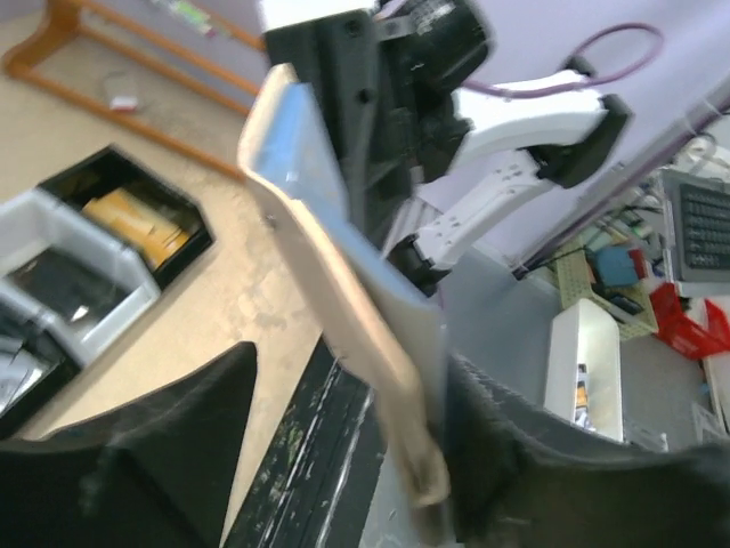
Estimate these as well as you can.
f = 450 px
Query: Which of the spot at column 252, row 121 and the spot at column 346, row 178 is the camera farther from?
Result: The spot at column 346, row 178 is further away.
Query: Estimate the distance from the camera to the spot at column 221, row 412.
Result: It's about 4.4 inches away.
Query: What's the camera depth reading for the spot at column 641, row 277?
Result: The camera is 42.1 inches from the spot at column 641, row 277.
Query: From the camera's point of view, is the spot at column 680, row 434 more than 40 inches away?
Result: yep
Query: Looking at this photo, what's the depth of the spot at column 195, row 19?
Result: It's roughly 27.3 inches from the lens.
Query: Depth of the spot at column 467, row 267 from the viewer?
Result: The depth is 36.2 inches.
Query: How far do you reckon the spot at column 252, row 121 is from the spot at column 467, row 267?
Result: Close to 32.1 inches.
